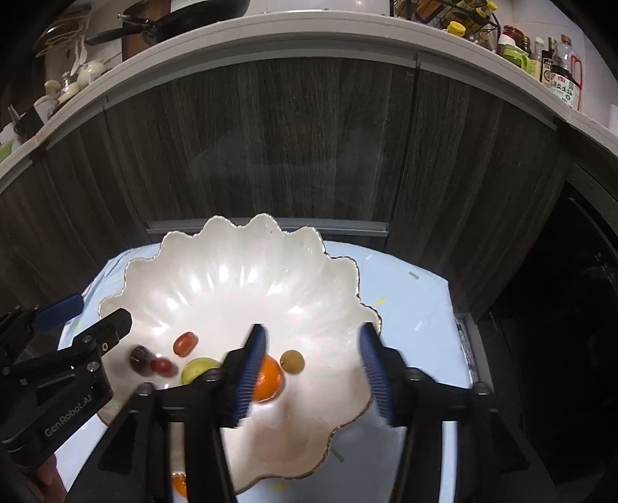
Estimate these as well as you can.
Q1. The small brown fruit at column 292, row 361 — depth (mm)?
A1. around 211 millimeters

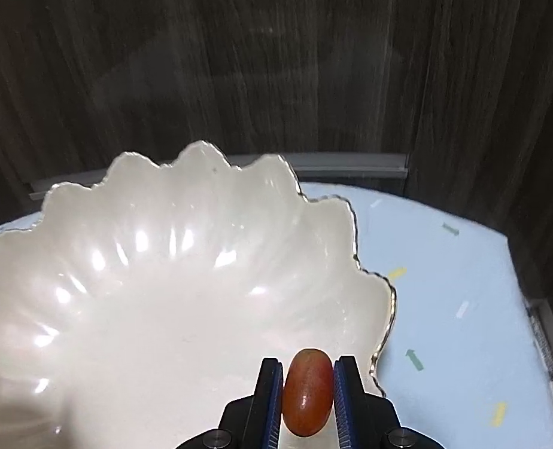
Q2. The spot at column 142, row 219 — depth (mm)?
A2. around 275 millimeters

